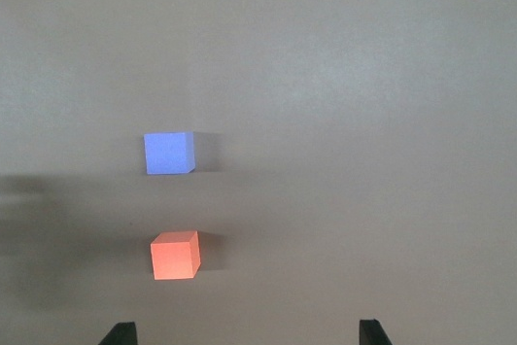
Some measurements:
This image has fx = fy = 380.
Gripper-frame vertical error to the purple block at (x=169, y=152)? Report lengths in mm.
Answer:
The gripper should go 70mm up.
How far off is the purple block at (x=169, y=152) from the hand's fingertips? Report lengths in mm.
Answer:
The gap is 429mm.
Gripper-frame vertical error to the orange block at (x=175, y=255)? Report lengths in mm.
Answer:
It's 89mm down in the gripper's frame.
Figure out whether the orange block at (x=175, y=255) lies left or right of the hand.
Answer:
Left.
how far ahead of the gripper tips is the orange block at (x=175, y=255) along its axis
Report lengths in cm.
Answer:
41.1cm ahead.
